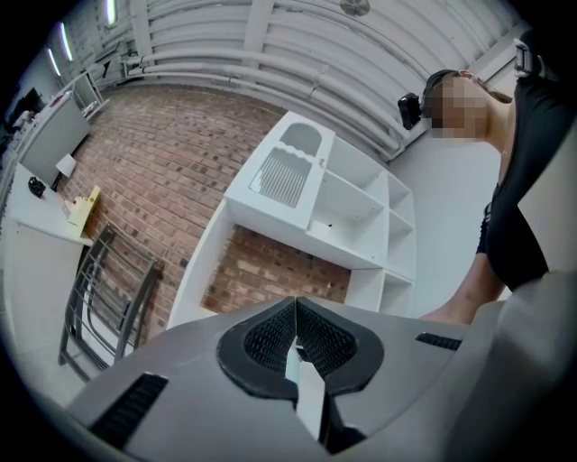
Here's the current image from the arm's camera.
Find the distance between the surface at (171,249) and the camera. approx. 57.0 cm
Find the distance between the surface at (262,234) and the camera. approx. 66.7 cm
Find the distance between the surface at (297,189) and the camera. approx. 49.8 cm
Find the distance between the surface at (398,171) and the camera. approx. 121.6 cm
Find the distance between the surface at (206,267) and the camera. approx. 46.2 cm
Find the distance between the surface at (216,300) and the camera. approx. 57.5 cm
